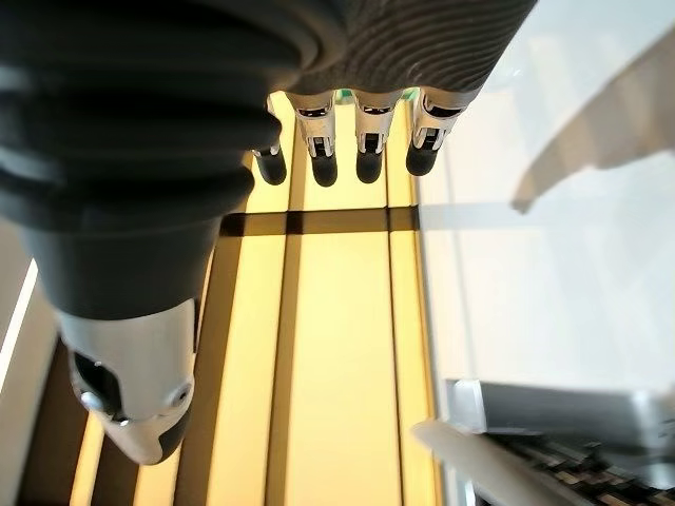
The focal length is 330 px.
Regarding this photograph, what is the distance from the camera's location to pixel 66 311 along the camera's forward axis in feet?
0.197

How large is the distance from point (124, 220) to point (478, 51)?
3.32 inches

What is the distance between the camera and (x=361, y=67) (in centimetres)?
8.1

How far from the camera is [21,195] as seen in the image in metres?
0.049

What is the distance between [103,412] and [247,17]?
77mm

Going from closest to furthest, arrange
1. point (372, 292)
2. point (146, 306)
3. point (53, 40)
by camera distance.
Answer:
point (53, 40) < point (146, 306) < point (372, 292)

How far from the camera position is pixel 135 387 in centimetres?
6.7

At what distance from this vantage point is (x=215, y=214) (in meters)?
0.064

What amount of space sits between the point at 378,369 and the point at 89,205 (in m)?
0.651

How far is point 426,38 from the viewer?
0.238 feet

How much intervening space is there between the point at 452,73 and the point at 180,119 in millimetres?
70

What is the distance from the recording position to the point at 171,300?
6.4cm

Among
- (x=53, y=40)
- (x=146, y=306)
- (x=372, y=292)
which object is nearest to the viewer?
(x=53, y=40)

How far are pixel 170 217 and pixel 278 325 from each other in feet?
2.145

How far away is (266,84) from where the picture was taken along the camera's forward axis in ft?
0.197

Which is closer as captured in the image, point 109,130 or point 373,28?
point 109,130

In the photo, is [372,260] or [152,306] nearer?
[152,306]

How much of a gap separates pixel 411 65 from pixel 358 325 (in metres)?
0.623

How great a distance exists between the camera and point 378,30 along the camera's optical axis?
0.233 ft

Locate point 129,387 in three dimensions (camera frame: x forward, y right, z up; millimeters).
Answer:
(67, -38, -24)

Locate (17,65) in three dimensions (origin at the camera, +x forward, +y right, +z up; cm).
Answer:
(4.3, -3.9, 2.6)

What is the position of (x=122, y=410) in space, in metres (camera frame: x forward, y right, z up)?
(0.069, -0.041, -0.029)

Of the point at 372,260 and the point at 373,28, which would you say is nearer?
the point at 373,28
